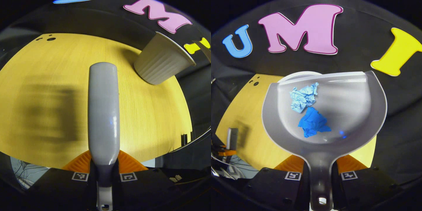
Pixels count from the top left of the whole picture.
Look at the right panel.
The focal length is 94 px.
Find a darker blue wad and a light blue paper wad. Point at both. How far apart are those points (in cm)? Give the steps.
Darker blue wad: pixel (313, 122), depth: about 15.8 cm
Light blue paper wad: pixel (303, 96), depth: about 17.0 cm
Gap in the image plane: about 5.5 cm
Depth gap = 17.0 - 15.8 = 1.2 cm
Total distance = sqrt(gap in the image plane^2 + depth gap^2) = sqrt(5.5^2 + 1.2^2) = 5.6 cm
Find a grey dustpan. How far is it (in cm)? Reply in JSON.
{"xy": [353, 105], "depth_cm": 15.7}
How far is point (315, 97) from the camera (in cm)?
17.1
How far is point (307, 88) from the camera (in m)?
0.169
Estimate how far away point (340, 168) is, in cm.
7.9
